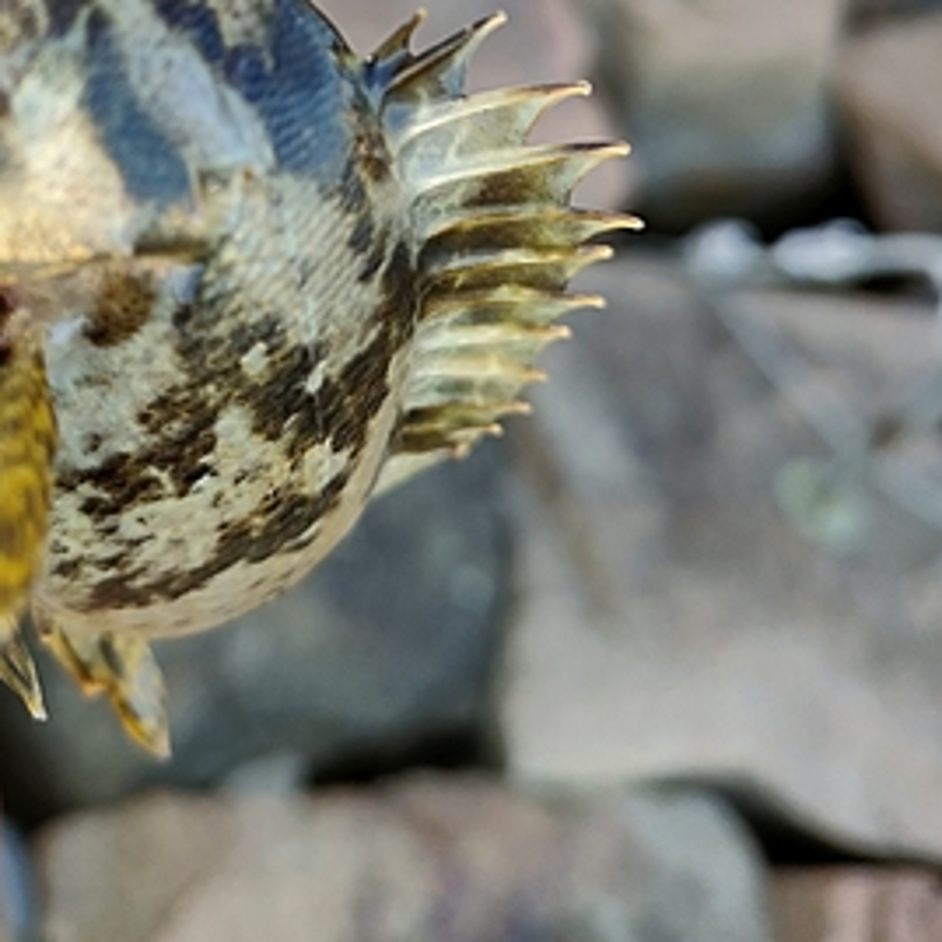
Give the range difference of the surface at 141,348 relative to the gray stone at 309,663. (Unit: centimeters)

-24.8

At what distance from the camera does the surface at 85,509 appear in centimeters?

25.4

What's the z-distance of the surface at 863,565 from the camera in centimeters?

51.6

